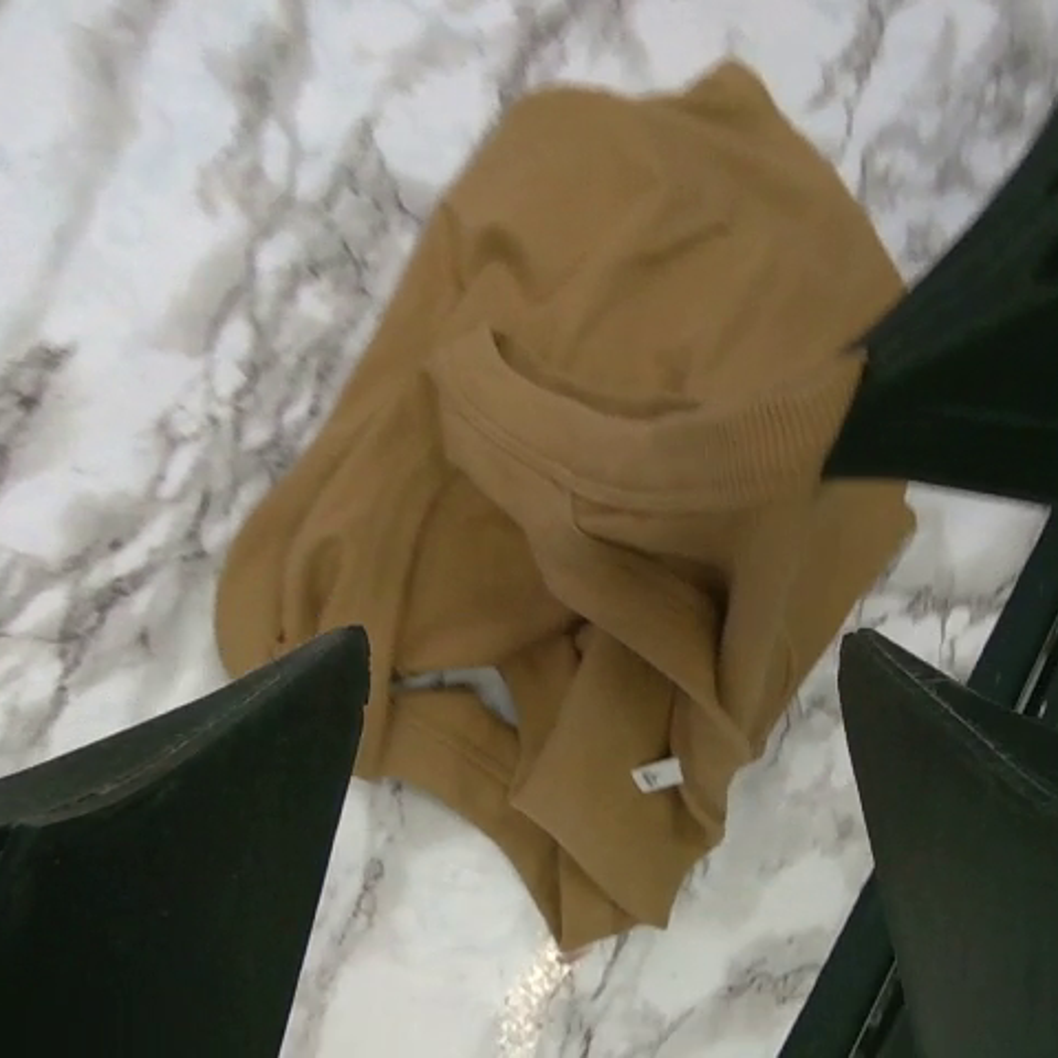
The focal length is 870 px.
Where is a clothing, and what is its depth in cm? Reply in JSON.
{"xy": [556, 486], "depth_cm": 25.0}
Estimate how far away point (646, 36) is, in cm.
40.7
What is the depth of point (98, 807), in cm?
7.6
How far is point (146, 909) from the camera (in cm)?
8.3
